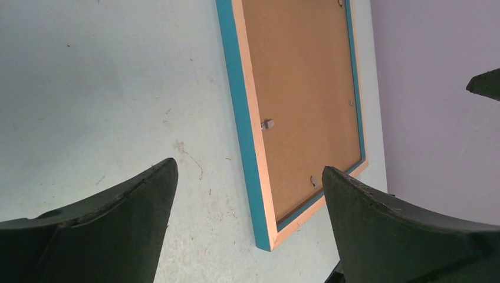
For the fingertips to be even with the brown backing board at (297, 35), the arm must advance 247 mm.
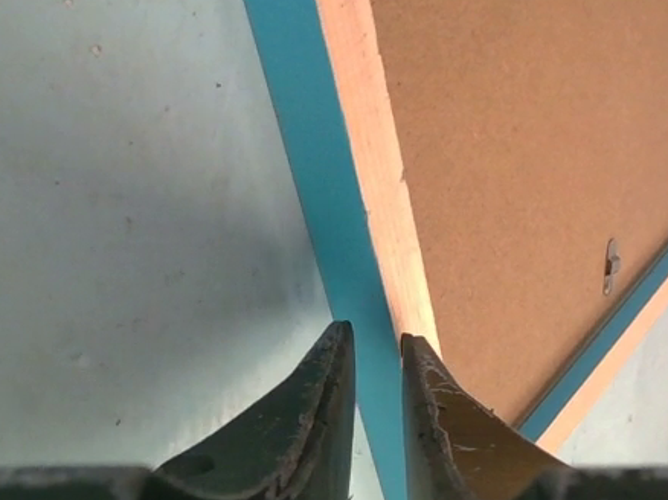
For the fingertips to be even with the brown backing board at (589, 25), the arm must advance 128 mm.
